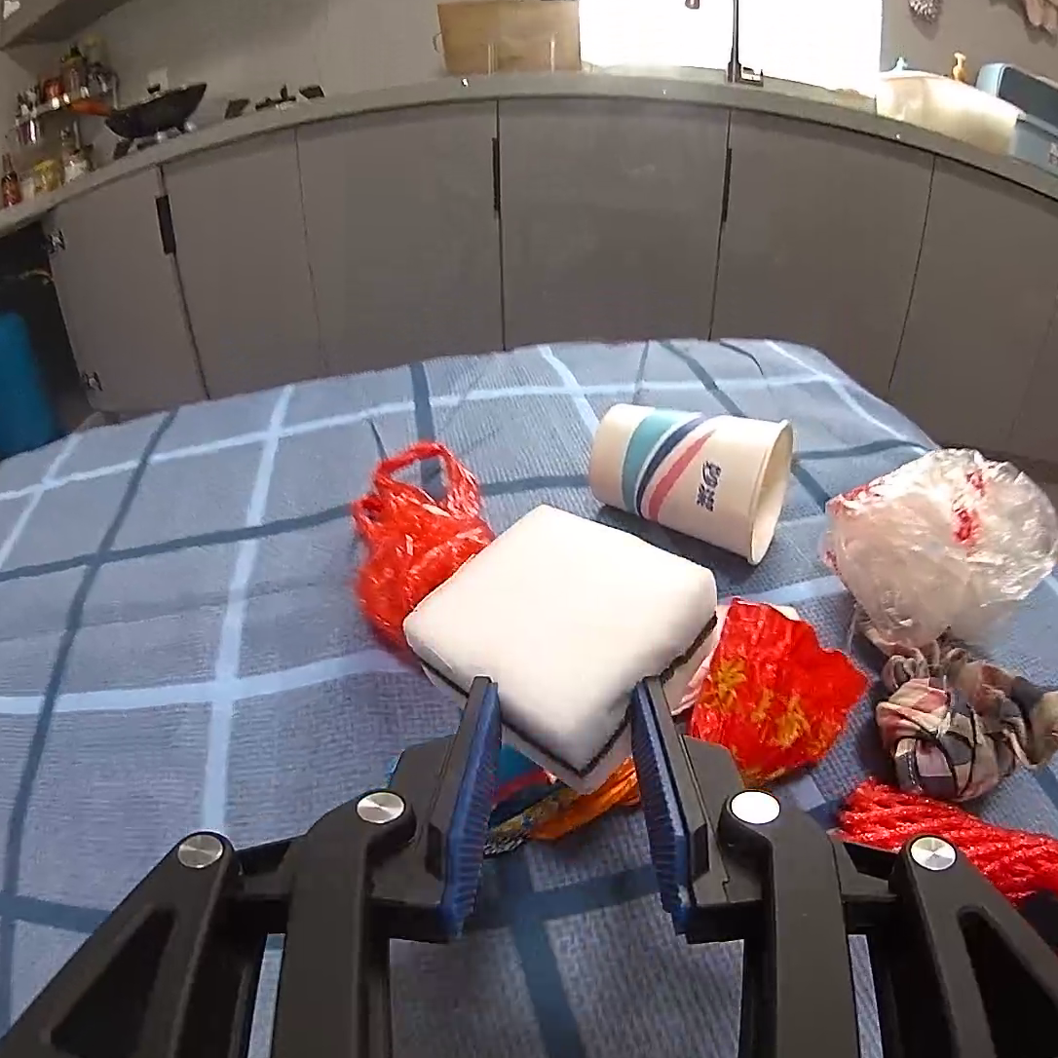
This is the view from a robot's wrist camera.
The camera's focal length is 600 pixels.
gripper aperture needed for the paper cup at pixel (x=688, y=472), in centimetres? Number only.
5.4
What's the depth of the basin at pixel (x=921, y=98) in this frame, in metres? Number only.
0.784
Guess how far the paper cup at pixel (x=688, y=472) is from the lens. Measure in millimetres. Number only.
257
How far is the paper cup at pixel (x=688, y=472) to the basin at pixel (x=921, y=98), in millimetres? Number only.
1211
